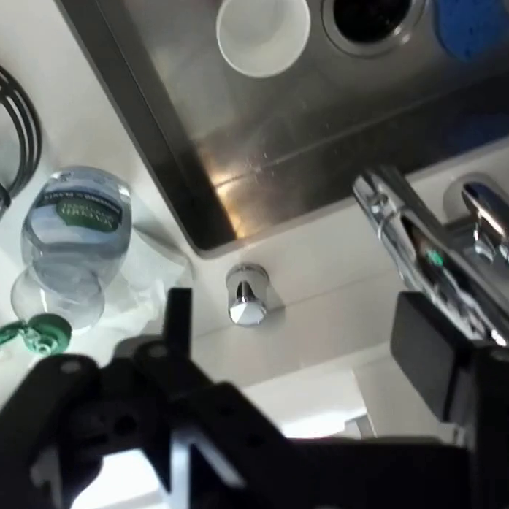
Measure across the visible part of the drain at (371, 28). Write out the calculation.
Real size ≈ 10.2 cm
Edges: (324, 28), (413, 28)
Size in pixels = 413 - 324 = 89 px
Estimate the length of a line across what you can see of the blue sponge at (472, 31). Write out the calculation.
Real size ≈ 7.7 cm
Edges: (436, 31), (508, 31)
Size in pixels = 508 - 436 = 72 px
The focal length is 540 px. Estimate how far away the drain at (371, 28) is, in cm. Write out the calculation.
Depth = focal length · real size / size in pixels = 540 · 10.2 / 89 = 61.9 cm
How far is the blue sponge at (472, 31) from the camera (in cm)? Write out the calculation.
Depth = focal length · real size / size in pixels = 540 · 7.7 / 72 = 57.8 cm
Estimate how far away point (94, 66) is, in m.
0.47
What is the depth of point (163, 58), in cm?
62.3
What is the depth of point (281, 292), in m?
0.61
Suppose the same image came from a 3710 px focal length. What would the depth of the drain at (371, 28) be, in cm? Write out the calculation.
Depth = focal length · real size / size in pixels = 3710 · 10.2 / 89 = 425.2 cm
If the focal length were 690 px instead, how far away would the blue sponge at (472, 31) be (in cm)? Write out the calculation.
Depth = focal length · real size / size in pixels = 690 · 7.7 / 72 = 73.8 cm
